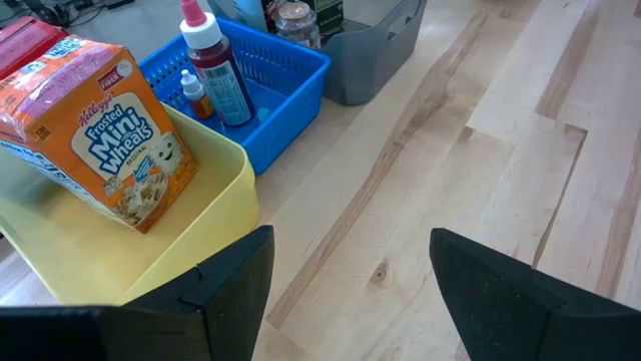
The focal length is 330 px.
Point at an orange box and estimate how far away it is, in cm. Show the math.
Location: (87, 126)
Edge pixels: (60, 183), (136, 68)
Size in the image = √((136 − 60)² + (183 − 68)²) = 138 px
Actual size ≈ 8.4 cm
Depth = focal length × actual size ÷ size in the image = 330 × 8.4 ÷ 138 = 20.1 cm
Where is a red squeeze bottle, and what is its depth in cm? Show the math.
Location: (210, 53)
Edge pixels: (196, 69), (231, 53)
Size in the image = √((231 − 196)² + (69 − 53)²) = 38 px
Actual size ≈ 3.1 cm
Depth = focal length × actual size ÷ size in the image = 330 × 3.1 ÷ 38 = 26.9 cm
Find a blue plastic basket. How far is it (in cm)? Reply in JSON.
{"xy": [283, 68], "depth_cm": 29.8}
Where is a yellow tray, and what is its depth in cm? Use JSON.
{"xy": [98, 262], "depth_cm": 24.6}
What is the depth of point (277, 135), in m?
0.261
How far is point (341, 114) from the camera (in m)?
0.306
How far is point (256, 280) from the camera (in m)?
0.087
